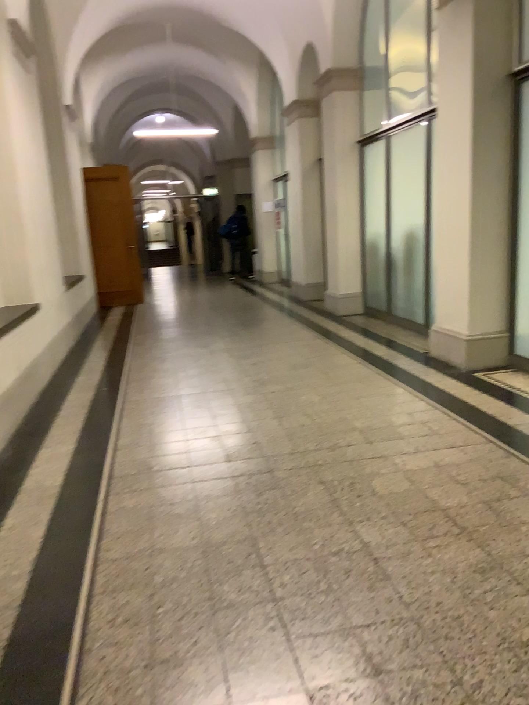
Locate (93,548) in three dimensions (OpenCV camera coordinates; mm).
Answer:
(-672, 806, 2316)

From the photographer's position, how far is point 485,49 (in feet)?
13.9

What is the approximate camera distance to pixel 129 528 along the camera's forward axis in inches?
96.3

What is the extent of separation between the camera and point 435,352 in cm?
498

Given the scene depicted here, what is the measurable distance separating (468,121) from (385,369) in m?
1.97

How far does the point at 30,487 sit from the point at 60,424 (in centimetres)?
95

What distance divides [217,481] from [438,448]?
1.18 meters

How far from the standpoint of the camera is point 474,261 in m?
4.51

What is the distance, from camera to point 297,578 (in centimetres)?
205

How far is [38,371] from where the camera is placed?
441 cm

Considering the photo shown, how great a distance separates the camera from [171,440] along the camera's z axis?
344cm

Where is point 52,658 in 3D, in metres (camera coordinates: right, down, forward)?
(-0.62, 0.92, 1.72)

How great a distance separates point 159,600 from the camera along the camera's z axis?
1962 mm

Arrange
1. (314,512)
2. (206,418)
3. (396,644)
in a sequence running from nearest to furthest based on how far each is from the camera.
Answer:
(396,644) < (314,512) < (206,418)

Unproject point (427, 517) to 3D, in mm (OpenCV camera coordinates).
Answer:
(673, 712, 2404)

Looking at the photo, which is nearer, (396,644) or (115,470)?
(396,644)

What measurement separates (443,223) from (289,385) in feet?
6.27

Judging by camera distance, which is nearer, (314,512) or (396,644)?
(396,644)

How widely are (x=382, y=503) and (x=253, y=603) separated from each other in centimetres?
85

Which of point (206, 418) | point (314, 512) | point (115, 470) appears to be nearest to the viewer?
point (314, 512)

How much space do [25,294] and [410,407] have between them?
3198 millimetres

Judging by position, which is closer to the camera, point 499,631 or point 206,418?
point 499,631

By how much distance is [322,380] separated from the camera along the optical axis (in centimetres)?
454
